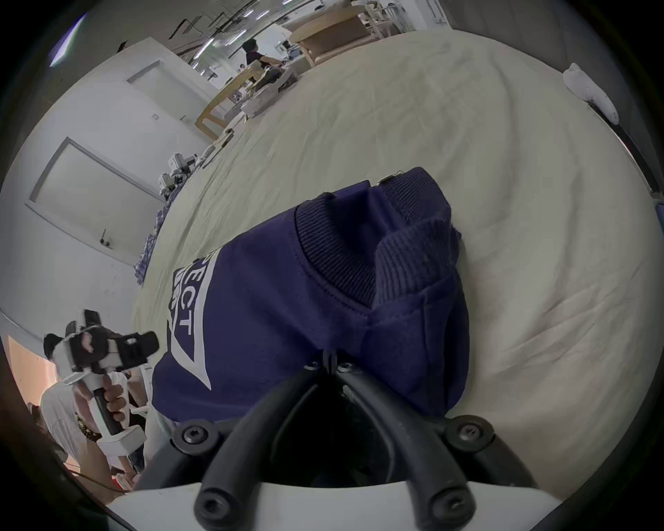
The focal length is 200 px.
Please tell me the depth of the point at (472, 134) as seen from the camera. ~11.0 cm.
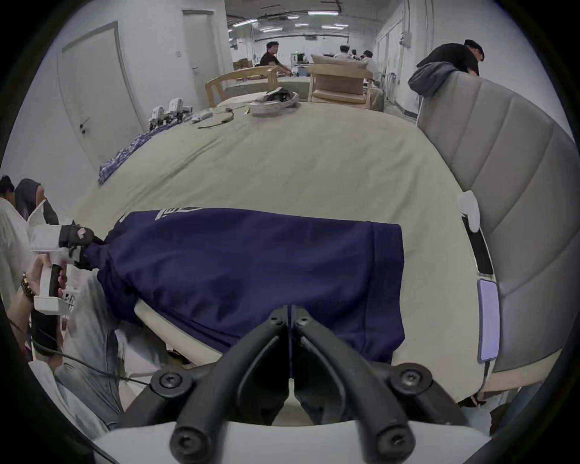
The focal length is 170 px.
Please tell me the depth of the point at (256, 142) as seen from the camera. ~47.4 cm.
